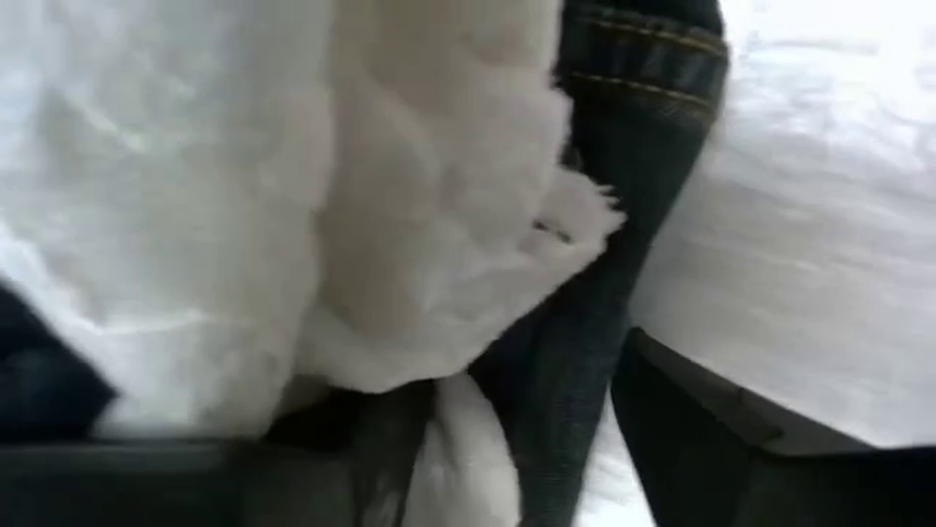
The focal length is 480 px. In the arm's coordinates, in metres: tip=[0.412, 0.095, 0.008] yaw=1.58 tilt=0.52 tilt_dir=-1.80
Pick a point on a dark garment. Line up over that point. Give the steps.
Dark garment: pixel (641, 66)
Going straight down, the gripper lands at: (514, 346)
Error right in the picture ~ 0.024 m
Error up in the picture ~ 0.058 m
Picture right, in the arm's axes = (cos(yaw), sin(yaw)) = (cos(1.58), sin(1.58)) = (-0.009, 1.000)
Picture up, in the arm's axes = (-sin(yaw), cos(yaw)) = (-1.000, -0.009)
Move = error right * picture right + error up * picture up = 0.024 * (-0.009, 1.000) + 0.058 * (-1.000, -0.009) = (-0.058, 0.023) m
New position = tip + move = (0.412, 0.095) + (-0.058, 0.023) = (0.354, 0.118) m
Distance to move = sqrt((-0.058)**2 + 0.023**2) = 0.062 m
Lined up before moving (within 0.02 m)? 0.062 >= 0.02, so no
